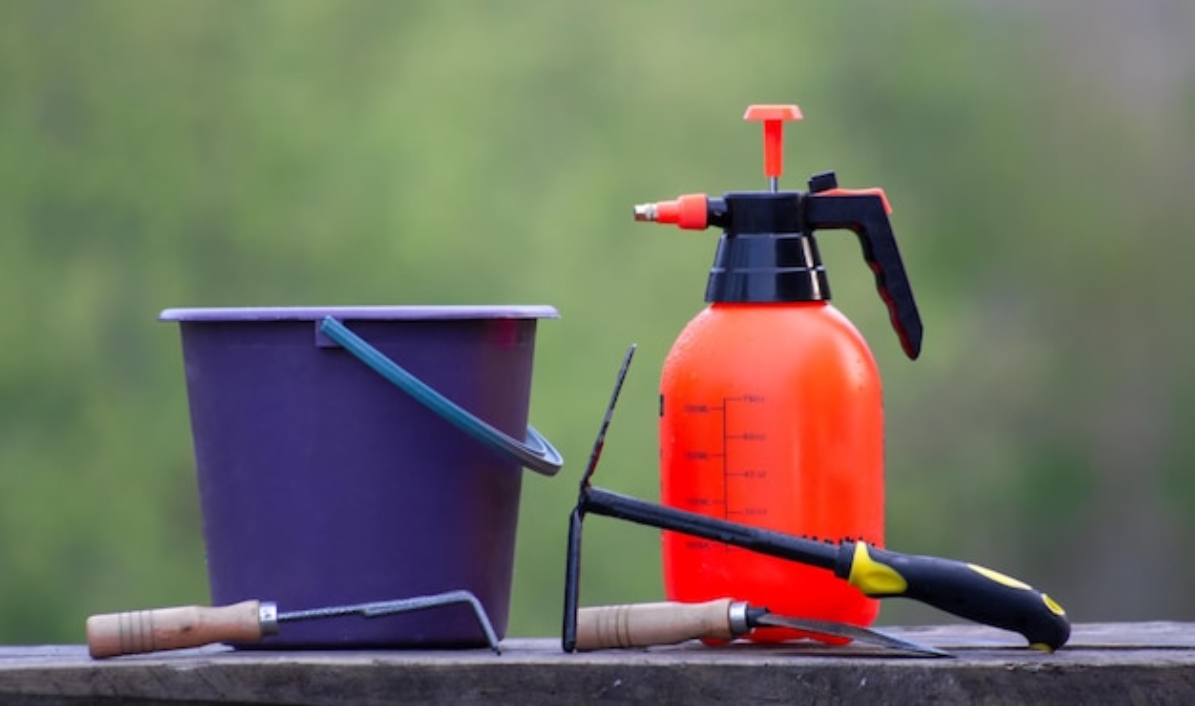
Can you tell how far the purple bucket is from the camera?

1.61 m

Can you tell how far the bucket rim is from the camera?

1.59 m

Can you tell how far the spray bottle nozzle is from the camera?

1.64 m

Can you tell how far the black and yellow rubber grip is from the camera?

1.55 m

